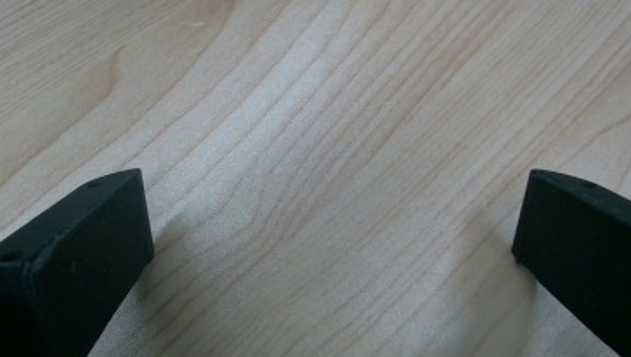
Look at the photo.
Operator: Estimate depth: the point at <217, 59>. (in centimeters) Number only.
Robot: 12.6
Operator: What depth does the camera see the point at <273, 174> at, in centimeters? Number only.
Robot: 10.9
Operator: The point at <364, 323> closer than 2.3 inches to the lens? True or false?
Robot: false
